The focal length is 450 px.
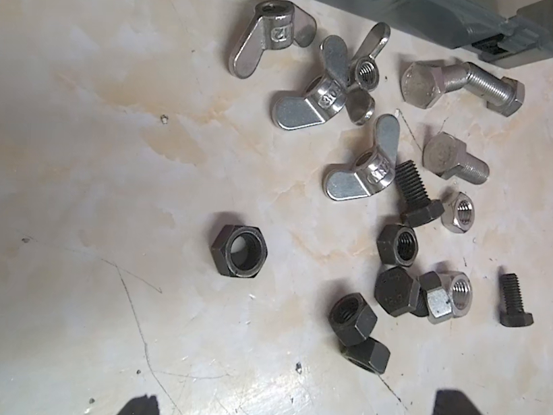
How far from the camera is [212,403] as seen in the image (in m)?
0.194

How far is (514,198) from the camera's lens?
329 mm

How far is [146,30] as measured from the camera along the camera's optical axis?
181 mm

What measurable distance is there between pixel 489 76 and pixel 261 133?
0.178 meters

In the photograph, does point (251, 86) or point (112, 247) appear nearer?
point (112, 247)

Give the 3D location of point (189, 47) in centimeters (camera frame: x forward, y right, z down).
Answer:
(19.1, -3.7, -6.5)

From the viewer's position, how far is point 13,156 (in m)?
0.156

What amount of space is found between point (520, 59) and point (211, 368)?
10.74 inches

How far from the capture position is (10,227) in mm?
155

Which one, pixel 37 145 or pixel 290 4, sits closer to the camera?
pixel 37 145

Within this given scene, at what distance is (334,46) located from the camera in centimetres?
22.0

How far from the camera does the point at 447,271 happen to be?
28.2cm

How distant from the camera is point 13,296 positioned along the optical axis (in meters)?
0.156

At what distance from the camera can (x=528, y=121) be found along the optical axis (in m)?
0.346

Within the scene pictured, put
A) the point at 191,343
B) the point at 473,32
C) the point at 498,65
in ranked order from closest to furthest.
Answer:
the point at 191,343 < the point at 473,32 < the point at 498,65

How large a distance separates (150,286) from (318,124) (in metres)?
0.109

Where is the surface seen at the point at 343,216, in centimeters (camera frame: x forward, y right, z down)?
(23.6, 3.5, 0.4)

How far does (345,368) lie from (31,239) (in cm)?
15.5

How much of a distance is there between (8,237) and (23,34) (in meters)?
0.066

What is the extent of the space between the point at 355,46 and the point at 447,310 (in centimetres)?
14.6

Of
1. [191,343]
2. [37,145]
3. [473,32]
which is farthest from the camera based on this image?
[473,32]

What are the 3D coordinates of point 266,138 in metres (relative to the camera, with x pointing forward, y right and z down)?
(0.211, -0.005, -0.031)
